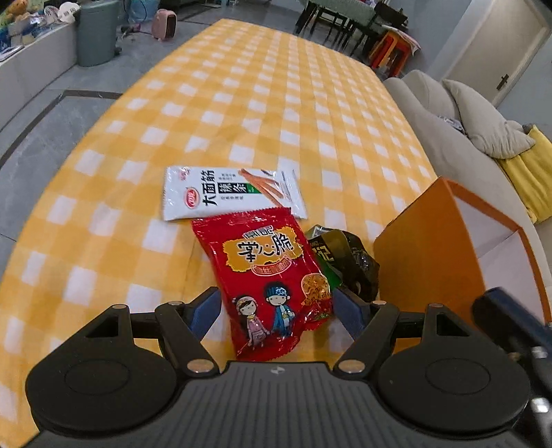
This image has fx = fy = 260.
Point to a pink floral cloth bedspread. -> This photo doesn't show any pink floral cloth bedspread.
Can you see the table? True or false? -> true
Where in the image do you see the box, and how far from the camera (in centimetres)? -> (431, 262), 18.1 cm
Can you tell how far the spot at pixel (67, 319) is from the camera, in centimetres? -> roughly 13.7 cm
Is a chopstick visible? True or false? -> false
